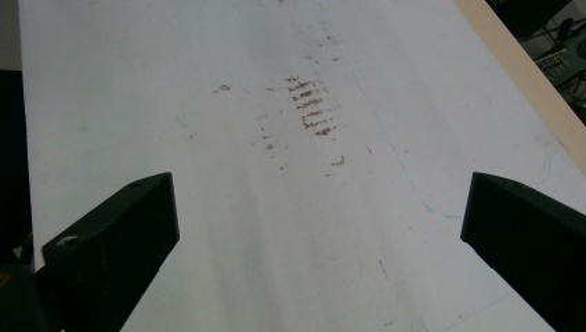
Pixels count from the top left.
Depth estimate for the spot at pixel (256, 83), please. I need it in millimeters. 292 mm
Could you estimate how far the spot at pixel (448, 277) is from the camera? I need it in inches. 9.8 in
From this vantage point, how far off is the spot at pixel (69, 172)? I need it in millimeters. 229 mm
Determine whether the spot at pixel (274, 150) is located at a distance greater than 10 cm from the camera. yes
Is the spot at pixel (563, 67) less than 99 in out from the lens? yes
